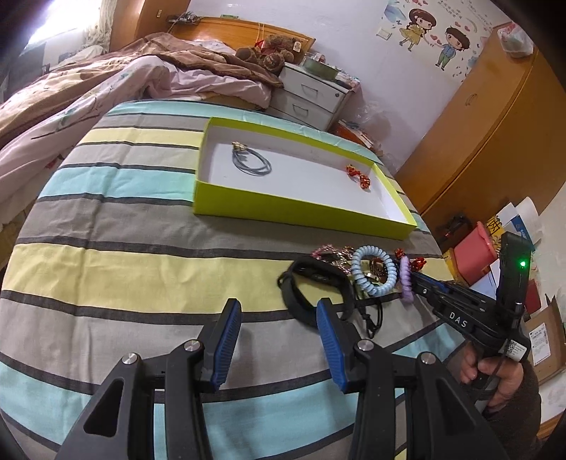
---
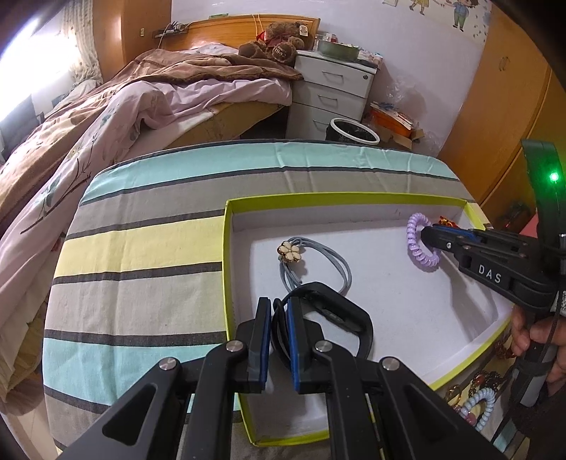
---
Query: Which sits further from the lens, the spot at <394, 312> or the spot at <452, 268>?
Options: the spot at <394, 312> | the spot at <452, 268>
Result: the spot at <452, 268>
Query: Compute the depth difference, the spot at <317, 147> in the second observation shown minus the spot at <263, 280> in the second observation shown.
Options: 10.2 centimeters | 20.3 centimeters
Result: 10.2 centimeters
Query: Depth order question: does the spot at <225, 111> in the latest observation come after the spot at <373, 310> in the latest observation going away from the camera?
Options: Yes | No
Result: Yes
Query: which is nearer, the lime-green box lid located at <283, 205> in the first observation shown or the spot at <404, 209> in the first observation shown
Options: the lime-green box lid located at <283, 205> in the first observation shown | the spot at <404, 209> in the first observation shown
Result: the lime-green box lid located at <283, 205> in the first observation shown
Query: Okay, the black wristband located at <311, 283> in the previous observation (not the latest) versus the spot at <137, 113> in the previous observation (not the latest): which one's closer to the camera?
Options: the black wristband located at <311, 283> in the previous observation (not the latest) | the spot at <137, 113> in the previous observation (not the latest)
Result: the black wristband located at <311, 283> in the previous observation (not the latest)
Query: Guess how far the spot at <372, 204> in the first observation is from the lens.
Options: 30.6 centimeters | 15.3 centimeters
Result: 30.6 centimeters
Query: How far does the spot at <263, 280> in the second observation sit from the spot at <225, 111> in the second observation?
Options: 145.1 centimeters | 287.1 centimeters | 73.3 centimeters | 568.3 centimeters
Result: 73.3 centimeters
